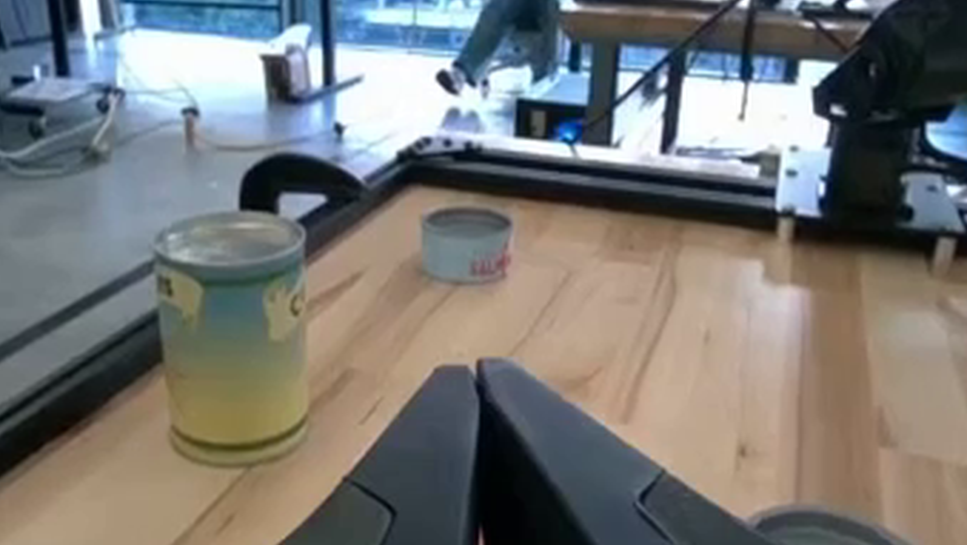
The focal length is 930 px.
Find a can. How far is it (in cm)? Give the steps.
Position in the image: (226, 255)
Edges: (229, 215), (233, 463)
Size in the image = √((233 − 229)² + (463 − 215)²) = 248 px
Physical size ≈ 11.3 cm
Distance = focal length × physical size / size in the image = 930 × 11.3 / 248 = 42.4 cm
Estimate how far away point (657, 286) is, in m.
0.612
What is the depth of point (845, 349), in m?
0.529
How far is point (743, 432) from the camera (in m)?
0.448
